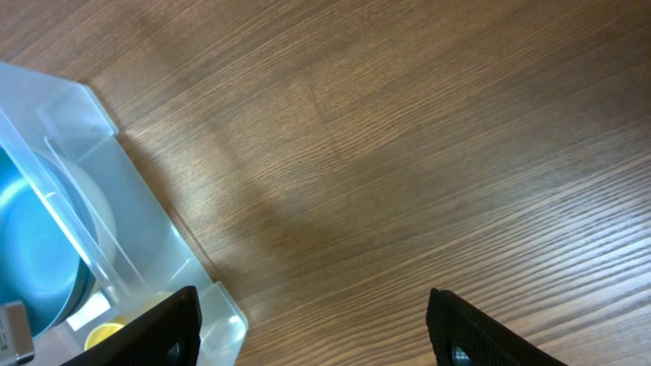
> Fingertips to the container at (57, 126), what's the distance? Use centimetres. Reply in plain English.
The gap between the jaw tips and the container at (57, 126) is about 31.5 centimetres.
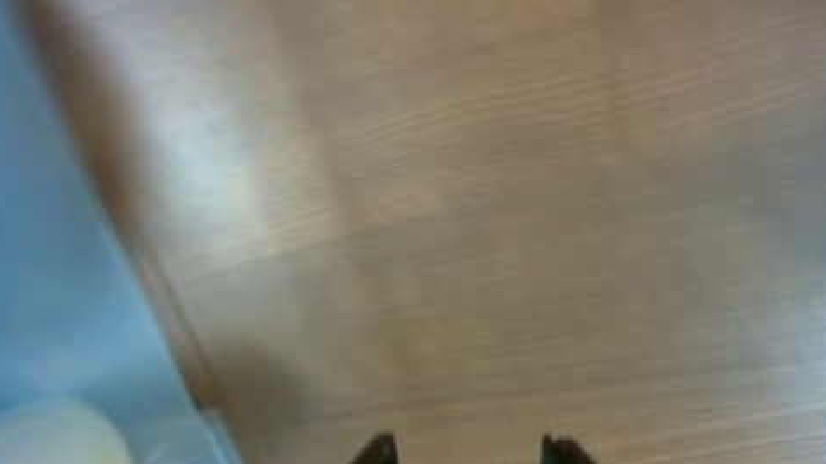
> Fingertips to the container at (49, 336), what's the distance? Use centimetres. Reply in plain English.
The gap between the jaw tips and the container at (49, 336) is about 26.3 centimetres.
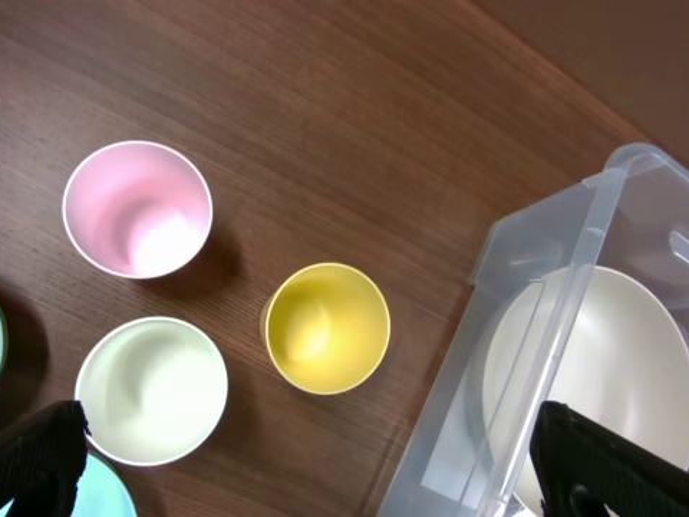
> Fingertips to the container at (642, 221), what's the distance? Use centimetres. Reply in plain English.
The gap between the jaw tips and the container at (642, 221) is about 33.6 centimetres.
